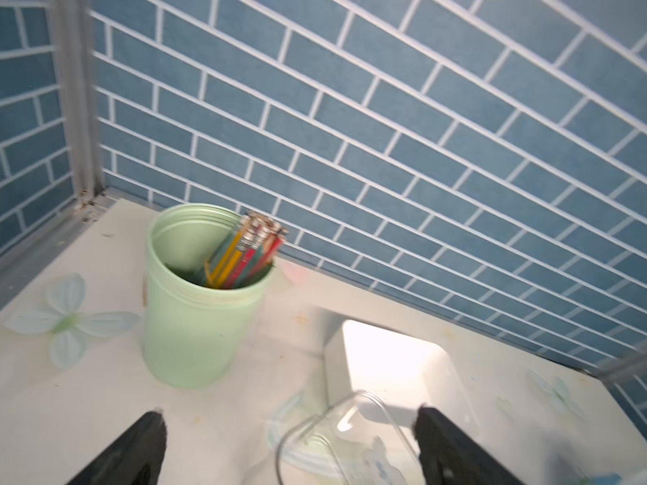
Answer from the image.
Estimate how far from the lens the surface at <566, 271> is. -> approx. 58.1 cm
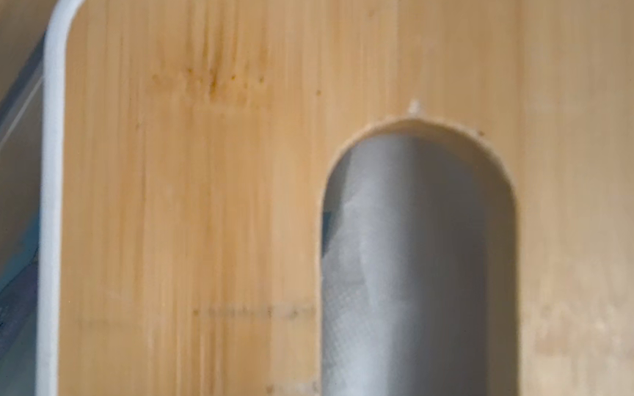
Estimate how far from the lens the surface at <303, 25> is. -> approx. 8.3 cm
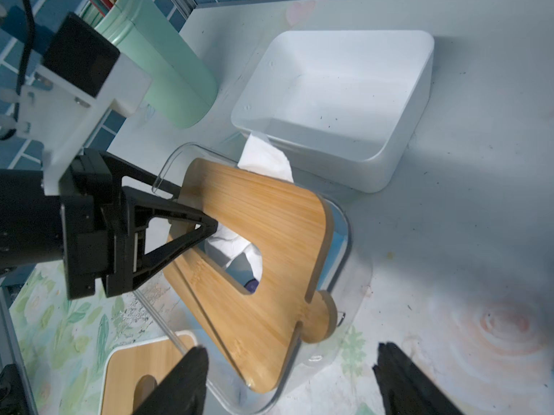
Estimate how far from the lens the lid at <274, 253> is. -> approx. 14.3 cm
